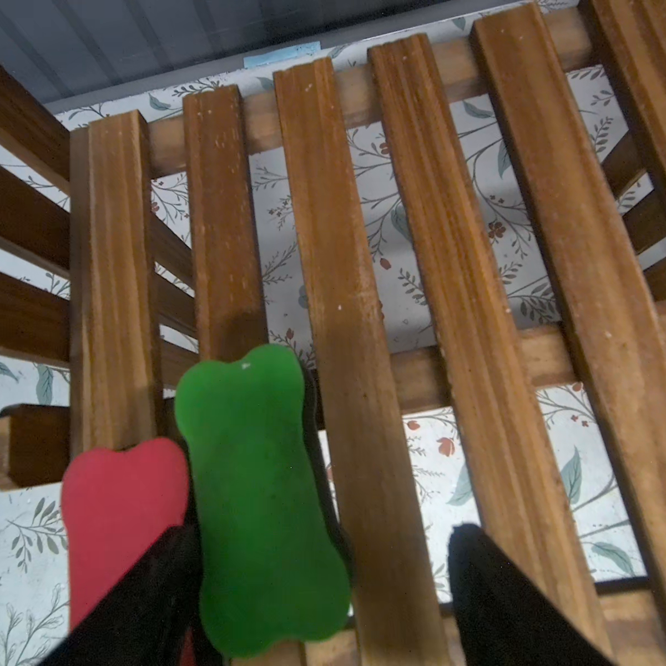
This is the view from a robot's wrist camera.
side shift to align with the green eraser ... left: 1.1 cm
